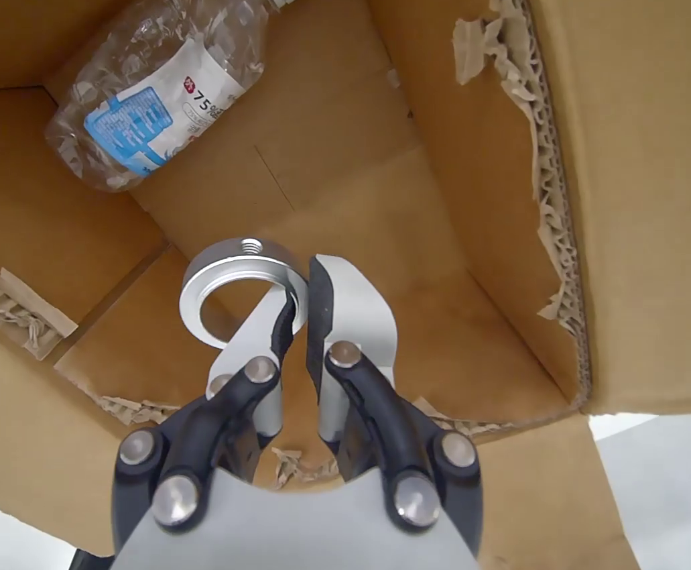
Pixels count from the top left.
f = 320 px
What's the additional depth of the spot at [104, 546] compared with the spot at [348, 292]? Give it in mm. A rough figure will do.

96

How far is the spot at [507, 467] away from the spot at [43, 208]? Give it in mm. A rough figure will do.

299

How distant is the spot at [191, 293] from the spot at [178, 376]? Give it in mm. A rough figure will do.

138

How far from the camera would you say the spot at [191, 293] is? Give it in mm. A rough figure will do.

117

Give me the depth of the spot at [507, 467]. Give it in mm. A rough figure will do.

175

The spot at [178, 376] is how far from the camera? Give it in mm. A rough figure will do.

223

